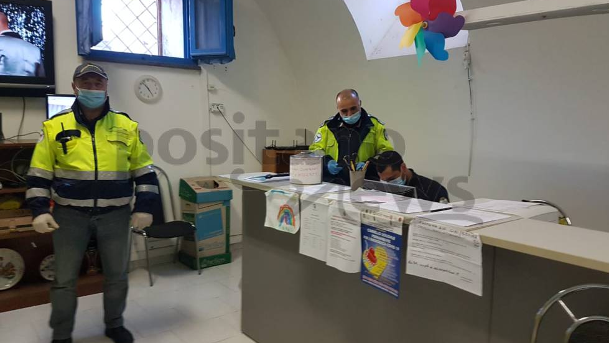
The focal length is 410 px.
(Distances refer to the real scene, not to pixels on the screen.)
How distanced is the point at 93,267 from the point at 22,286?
0.46 metres

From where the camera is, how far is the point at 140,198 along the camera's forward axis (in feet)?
7.61

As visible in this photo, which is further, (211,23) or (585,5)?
(211,23)

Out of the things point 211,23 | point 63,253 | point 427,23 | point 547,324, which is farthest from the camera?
point 211,23

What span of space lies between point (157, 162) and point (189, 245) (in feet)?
2.64

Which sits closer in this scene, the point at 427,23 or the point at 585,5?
the point at 585,5

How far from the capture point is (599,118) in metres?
2.42

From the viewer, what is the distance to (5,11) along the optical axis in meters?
2.84

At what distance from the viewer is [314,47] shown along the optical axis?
4119 mm

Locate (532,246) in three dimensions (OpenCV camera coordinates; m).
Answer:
(0.60, 0.20, 1.06)

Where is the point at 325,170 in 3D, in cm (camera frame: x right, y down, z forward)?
(14, 0, 267)

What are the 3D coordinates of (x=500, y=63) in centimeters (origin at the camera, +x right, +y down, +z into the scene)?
(137, -75, 283)

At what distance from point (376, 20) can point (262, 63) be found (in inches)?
51.1

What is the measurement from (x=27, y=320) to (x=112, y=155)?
4.45 ft

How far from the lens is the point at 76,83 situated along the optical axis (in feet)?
7.15

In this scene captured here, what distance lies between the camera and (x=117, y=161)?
2.24 meters

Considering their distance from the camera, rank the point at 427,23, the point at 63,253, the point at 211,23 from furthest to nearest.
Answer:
the point at 211,23
the point at 63,253
the point at 427,23

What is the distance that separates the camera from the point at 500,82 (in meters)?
2.86

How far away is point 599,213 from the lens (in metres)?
2.49

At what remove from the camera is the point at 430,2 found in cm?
160

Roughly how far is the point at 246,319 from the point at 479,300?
5.05 feet

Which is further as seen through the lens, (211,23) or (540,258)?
(211,23)

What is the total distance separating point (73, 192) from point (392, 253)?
1.69m
